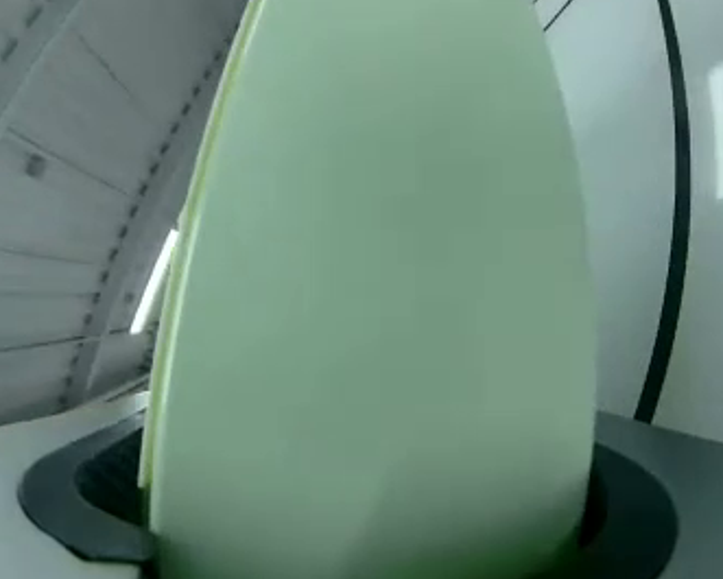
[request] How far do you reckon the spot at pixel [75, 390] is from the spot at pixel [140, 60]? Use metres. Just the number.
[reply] 3.42
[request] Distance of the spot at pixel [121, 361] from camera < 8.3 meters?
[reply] yes
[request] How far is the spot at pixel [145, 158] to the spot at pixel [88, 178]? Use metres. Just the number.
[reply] 0.73
